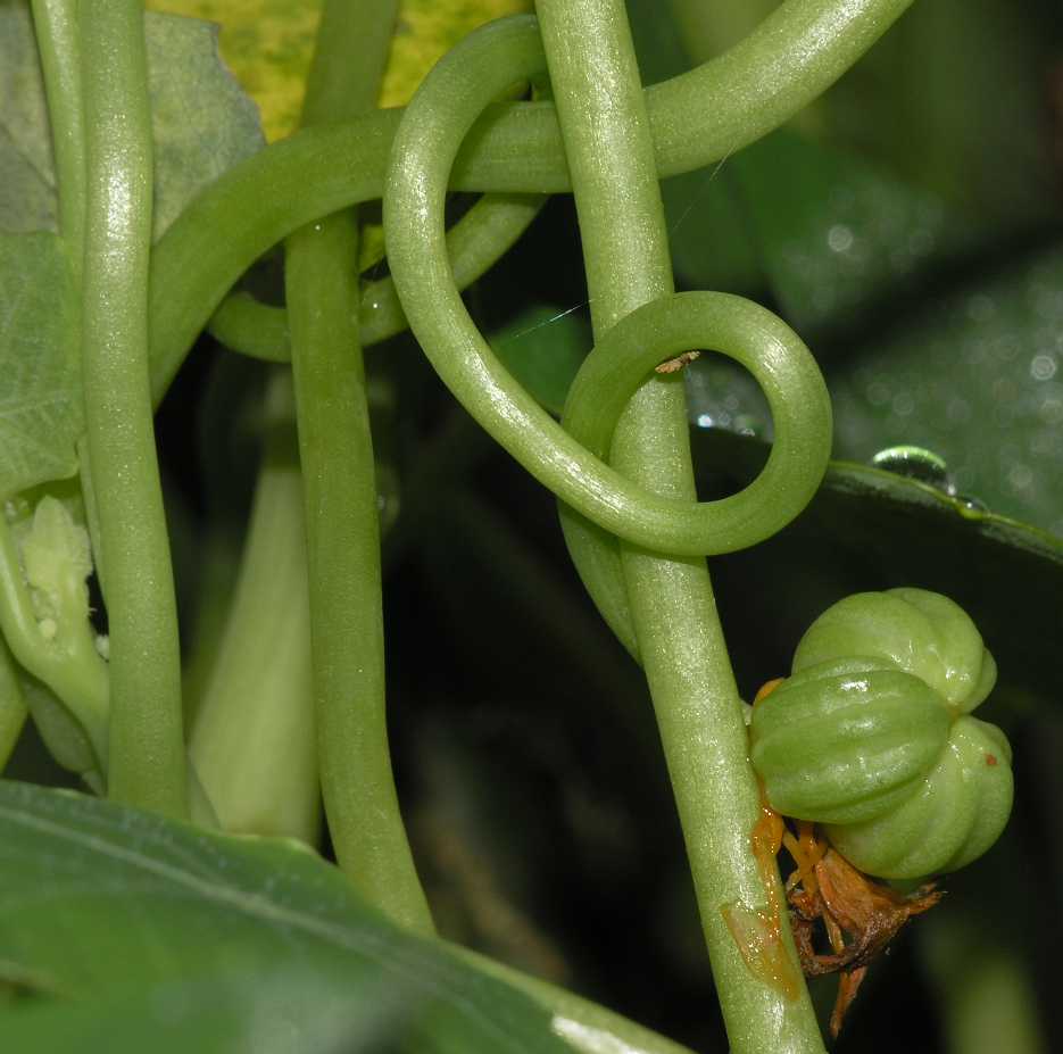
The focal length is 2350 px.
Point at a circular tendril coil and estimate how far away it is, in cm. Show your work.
Pixel: (606, 363)
Opposite edges: (401, 122), (765, 536)
Size in the image = √((765 − 401)² + (536 − 122)²) = 551 px
Actual size ≈ 2.5 cm
Distance from the camera = focal length × actual size / size in the image = 2350 × 2.5 / 551 = 10.7 cm
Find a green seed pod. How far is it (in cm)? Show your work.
Pixel: (889, 735)
Opposite edges: (857, 594), (921, 876)
Size in the image = √((921 − 857)² + (876 − 594)²) = 289 px
Actual size ≈ 1.3 cm
Distance from the camera = focal length × actual size / size in the image = 2350 × 1.3 / 289 = 10.6 cm
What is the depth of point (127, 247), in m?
0.11
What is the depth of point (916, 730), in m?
0.10
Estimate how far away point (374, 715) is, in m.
0.11
